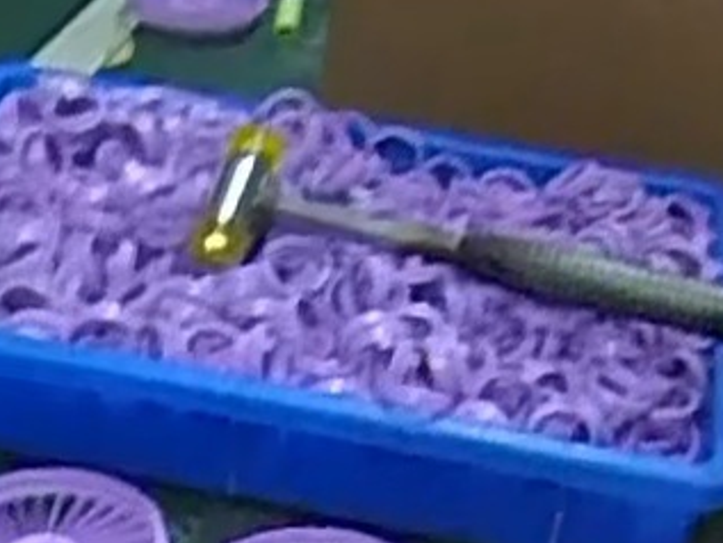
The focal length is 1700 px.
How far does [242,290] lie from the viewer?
66.0cm

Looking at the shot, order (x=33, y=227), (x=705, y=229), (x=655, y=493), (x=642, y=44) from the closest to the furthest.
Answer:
(x=655, y=493)
(x=33, y=227)
(x=705, y=229)
(x=642, y=44)

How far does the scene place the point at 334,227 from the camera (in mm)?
683

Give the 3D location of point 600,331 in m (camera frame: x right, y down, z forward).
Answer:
(0.093, 0.023, 0.657)

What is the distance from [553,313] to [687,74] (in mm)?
436

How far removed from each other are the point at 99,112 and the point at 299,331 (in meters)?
0.187

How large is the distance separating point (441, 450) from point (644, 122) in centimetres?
52.6

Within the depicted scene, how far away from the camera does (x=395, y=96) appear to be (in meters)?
1.022

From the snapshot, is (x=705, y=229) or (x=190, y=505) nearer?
(x=190, y=505)

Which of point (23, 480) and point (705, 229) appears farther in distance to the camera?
point (705, 229)

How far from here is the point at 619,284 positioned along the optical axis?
0.638 m

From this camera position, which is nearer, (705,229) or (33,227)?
(33,227)

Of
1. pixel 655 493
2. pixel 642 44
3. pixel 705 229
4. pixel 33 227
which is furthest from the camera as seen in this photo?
pixel 642 44

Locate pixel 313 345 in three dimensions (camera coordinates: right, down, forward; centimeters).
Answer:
(-1.8, 2.8, 64.6)

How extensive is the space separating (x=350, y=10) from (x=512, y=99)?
139 millimetres

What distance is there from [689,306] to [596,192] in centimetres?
14.4

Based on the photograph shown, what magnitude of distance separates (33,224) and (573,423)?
229 millimetres

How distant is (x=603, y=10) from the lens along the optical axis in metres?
0.978

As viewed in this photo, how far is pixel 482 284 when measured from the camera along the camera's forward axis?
665 millimetres

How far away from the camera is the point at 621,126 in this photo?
109.1 centimetres

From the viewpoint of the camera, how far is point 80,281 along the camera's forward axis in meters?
0.676

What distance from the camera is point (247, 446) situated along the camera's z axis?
0.624m

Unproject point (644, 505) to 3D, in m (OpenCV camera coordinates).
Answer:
(0.101, 0.084, 0.609)
